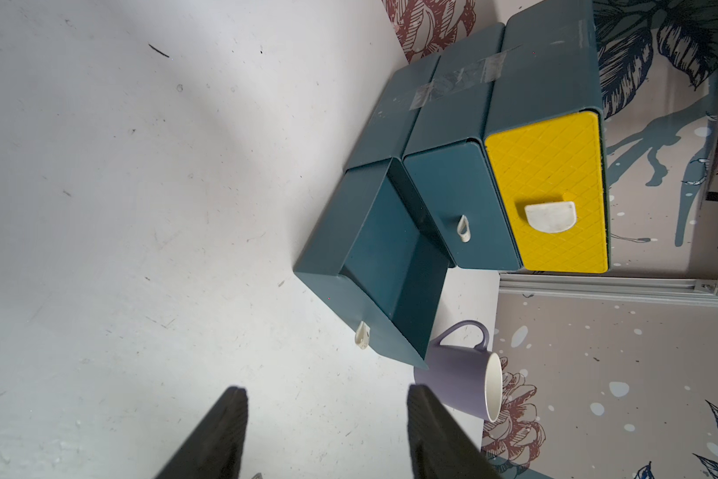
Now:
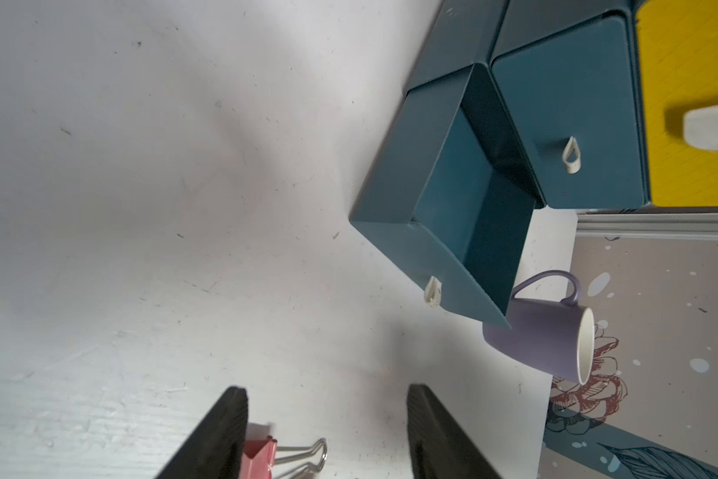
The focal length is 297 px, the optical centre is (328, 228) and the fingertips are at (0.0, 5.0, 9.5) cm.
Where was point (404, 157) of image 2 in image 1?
[339, 222]
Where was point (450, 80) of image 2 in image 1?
[375, 166]
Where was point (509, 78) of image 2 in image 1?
[415, 171]
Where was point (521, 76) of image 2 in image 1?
[423, 171]
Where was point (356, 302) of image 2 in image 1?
[296, 343]
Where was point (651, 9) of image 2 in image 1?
[492, 141]
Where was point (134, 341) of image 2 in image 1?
[96, 368]
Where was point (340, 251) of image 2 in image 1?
[284, 297]
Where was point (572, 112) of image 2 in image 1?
[459, 199]
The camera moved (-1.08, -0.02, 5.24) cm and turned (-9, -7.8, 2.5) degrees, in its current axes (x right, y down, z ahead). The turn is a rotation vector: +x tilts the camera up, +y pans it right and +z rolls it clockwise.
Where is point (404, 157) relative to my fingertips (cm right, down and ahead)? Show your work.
Match in image 1: (339, 222)
Lens distortion: small
Without the rotation = (339, 222) rotated by (9, 7.8, -2.5) degrees = (379, 173)
Shift in x = 379 - 404 = -25 px
Pixels from centre = 379 - 328 = 51 px
Depth = (focal length * move right - pixels from centre * move ahead) / shift = (297 * (-1.08) - 51 * 5.24) / (-25) = (-320.76 - 267.24) / (-25) = -588 / (-25) = 23.5 cm
Right of the camera ~ 6.0 cm
Down from the camera ~ -5.3 cm
From the fingertips = (right, down, depth) - fingertips = (6.0, -5.3, 23.5) - (0.0, 5.0, 9.5) = (6.0, -10.3, 14.0) cm
Would the fingertips close on that exact spot? no
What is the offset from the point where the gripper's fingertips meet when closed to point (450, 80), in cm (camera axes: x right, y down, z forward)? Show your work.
Match in image 1: (375, 166)
Lens distortion: small
Without the rotation = (375, 166) rotated by (9, 7.8, -2.5) degrees = (417, 109)
Shift in x = 417 - 450 = -33 px
Pixels from centre = 417 - 328 = 89 px
Depth = (focal length * move right - pixels from centre * move ahead) / shift = (297 * (-1.08) - 89 * 5.24) / (-33) = (-320.76 - 466.36) / (-33) = -787.12 / (-33) = 23.9 cm
Right of the camera ~ 9.8 cm
Down from the camera ~ -11.2 cm
From the fingertips = (right, down, depth) - fingertips = (9.8, -11.2, 23.9) - (0.0, 5.0, 9.5) = (9.8, -16.2, 14.4) cm
Would the fingertips close on that exact spot? no
